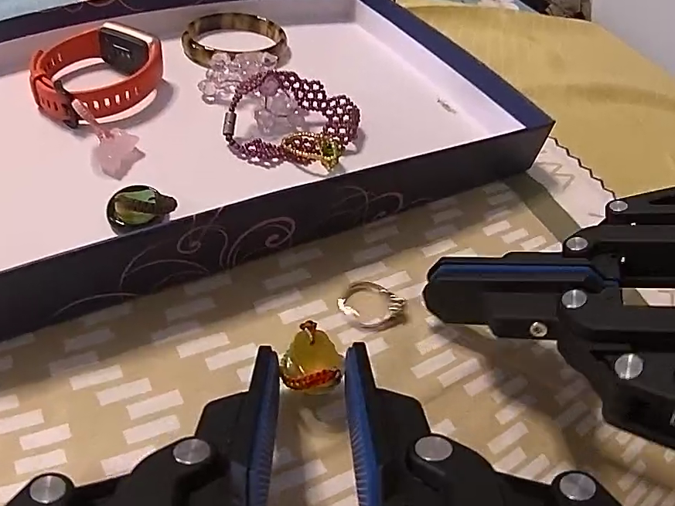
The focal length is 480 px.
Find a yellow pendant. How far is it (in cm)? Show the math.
Location: (310, 366)
Edge pixels: (298, 390), (329, 337)
Apparent size = sqrt((329 - 298)^2 + (390 - 337)^2) = 61 px
Actual size: about 1.7 cm
Depth = focal length * actual size / apparent size = 480 * 1.7 / 61 = 13.4 cm
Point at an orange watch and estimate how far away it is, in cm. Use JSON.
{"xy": [125, 49], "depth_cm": 21.7}
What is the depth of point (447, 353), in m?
0.152
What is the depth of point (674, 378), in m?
0.077
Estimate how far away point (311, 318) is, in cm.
15.4
